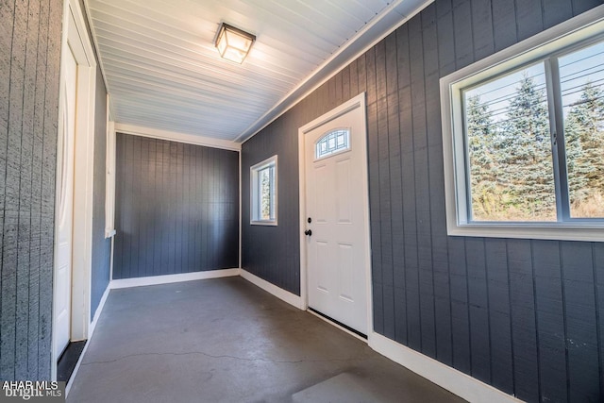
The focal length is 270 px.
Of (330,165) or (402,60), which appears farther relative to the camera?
(330,165)

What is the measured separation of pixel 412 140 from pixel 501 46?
70cm

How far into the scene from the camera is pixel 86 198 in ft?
7.45

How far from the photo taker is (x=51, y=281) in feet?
4.24

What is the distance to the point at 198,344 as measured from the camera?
7.68ft

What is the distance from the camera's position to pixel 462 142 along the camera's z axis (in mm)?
1755

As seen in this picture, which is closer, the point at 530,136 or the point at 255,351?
the point at 530,136

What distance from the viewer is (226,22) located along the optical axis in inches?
84.4

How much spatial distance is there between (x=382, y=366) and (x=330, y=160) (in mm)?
1908

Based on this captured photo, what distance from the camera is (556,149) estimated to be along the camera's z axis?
4.55ft

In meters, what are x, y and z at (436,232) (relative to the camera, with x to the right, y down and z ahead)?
(0.92, 0.21, 1.83)

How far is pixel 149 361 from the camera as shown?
2061 millimetres

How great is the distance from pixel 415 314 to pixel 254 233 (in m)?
3.21

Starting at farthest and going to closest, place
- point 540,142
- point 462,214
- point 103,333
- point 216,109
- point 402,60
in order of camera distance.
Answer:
point 216,109
point 103,333
point 402,60
point 462,214
point 540,142

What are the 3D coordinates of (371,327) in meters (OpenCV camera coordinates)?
(0.59, 1.08, 2.29)

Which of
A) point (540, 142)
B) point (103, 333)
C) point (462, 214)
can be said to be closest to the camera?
point (540, 142)

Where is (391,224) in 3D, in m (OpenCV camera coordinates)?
(0.72, 0.18, 2.16)

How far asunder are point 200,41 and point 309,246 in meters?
2.36

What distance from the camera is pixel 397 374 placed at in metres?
1.89

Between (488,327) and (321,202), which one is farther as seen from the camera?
(321,202)

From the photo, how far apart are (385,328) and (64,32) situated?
9.28ft

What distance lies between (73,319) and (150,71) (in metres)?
2.46

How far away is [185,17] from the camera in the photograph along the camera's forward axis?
209cm
